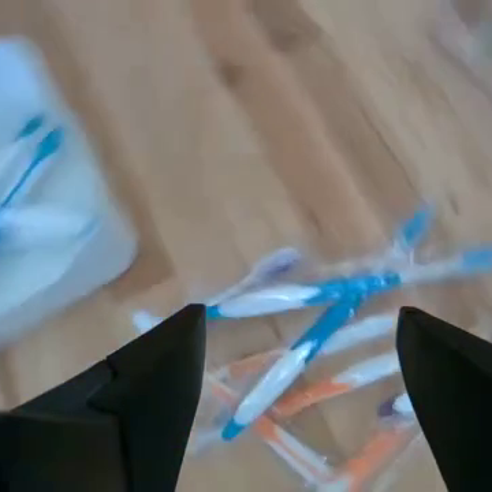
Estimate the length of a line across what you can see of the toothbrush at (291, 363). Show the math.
Actual size: about 11.8 cm
Endpoints: (222, 437), (356, 295)
Size in pixels = sqrt((356 - 222)^2 + (437 - 295)^2) = 195 px
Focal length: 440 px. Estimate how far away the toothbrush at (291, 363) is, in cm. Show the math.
Distance = focal length * actual size / size in pixels = 440 * 11.8 / 195 = 26.6 cm
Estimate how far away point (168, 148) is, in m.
0.311
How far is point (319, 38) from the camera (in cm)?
32.4
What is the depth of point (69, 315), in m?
0.288
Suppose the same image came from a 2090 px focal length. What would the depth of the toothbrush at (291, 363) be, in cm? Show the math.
Distance = focal length * actual size / size in pixels = 2090 * 11.8 / 195 = 126.5 cm
